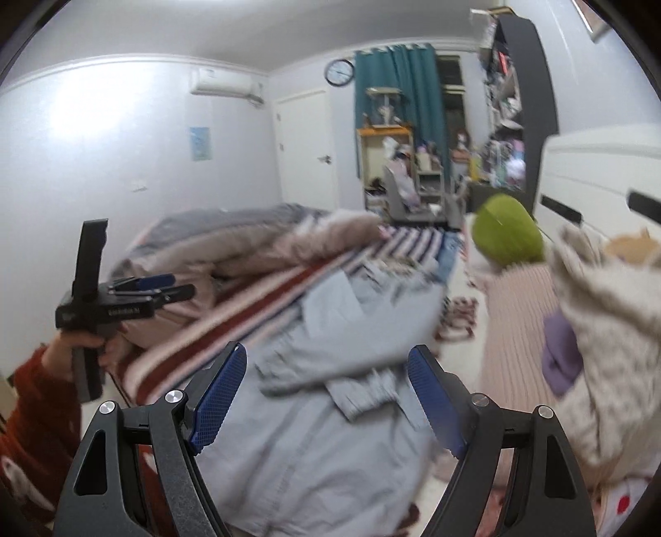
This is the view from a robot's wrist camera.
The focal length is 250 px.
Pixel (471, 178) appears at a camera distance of 1.50 metres.
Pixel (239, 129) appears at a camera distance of 2.79 metres.
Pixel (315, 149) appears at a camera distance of 3.22 metres.
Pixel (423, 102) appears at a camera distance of 2.21 metres.
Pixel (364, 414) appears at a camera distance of 0.37 metres.
